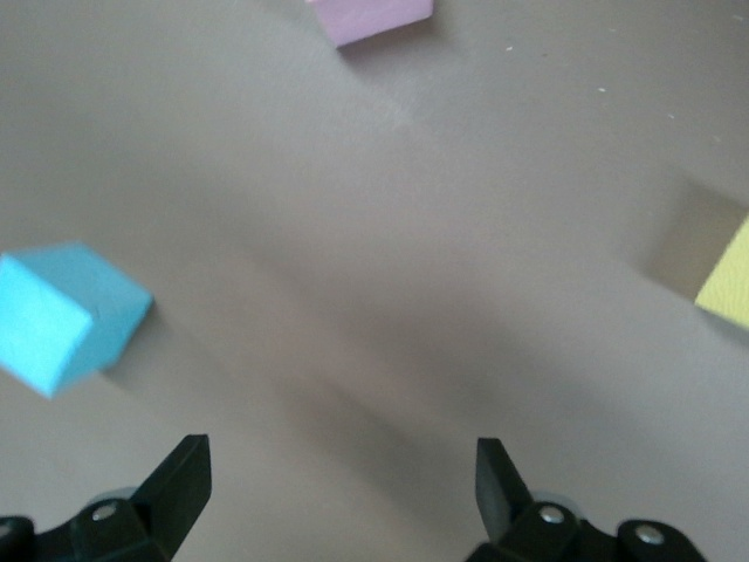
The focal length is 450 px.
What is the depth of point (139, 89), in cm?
28.5
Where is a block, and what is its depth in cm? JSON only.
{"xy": [71, 309], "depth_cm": 25.2}
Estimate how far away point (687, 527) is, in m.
0.30
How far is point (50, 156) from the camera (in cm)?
30.0
